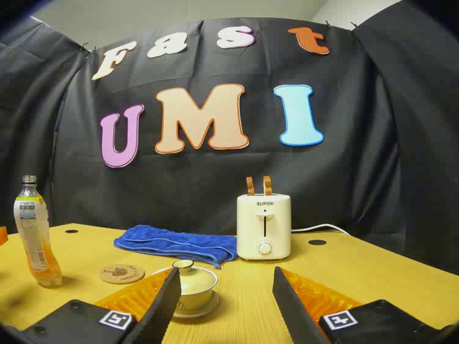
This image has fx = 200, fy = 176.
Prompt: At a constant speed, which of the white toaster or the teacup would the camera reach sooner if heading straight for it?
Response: the teacup

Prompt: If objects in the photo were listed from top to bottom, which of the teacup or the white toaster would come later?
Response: the teacup

